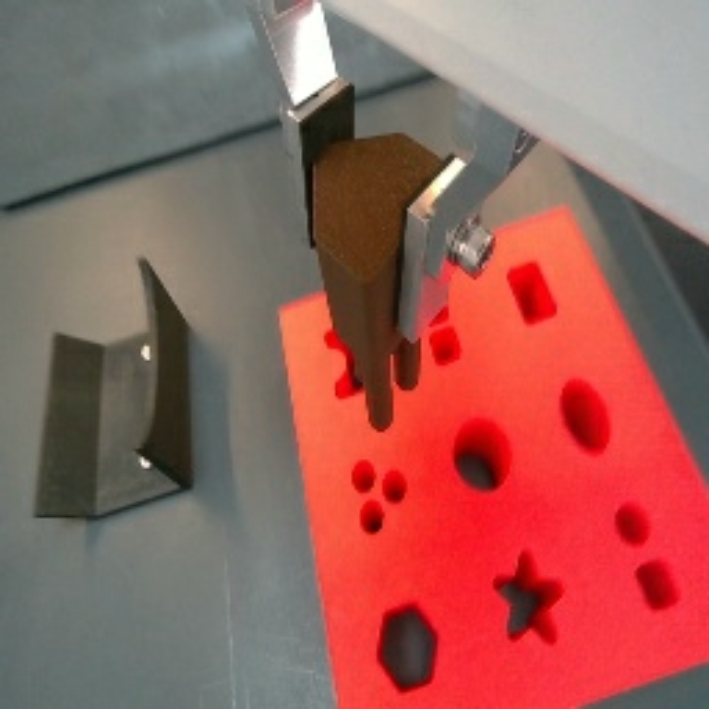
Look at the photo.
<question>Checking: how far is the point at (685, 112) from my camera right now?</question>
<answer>That's 54mm.</answer>
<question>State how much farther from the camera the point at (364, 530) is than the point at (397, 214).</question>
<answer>144mm more distance.</answer>
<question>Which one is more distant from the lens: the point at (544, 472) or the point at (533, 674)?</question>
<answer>The more distant is the point at (544, 472).</answer>
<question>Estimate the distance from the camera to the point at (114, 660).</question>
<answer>Around 298mm.</answer>
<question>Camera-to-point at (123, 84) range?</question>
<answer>That's 455mm.</answer>
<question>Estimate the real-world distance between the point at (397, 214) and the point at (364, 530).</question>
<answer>Somewhere around 183mm.</answer>
